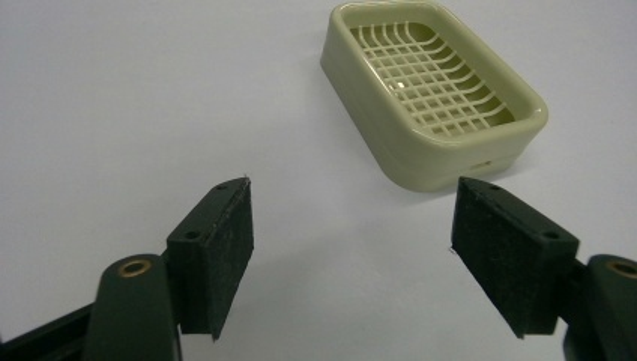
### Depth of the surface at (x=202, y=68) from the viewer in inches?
I'd say 7.7 inches.

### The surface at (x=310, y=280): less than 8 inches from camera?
yes

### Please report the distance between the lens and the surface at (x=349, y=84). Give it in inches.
Roughly 7.2 inches.

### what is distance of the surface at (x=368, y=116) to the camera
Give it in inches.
Roughly 6.7 inches from the viewpoint.

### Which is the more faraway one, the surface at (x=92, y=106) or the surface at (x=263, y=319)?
That's the surface at (x=92, y=106).

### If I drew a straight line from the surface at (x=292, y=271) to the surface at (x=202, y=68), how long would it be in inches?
approx 5.4 inches

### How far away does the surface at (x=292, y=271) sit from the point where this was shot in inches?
It's 5.2 inches away.

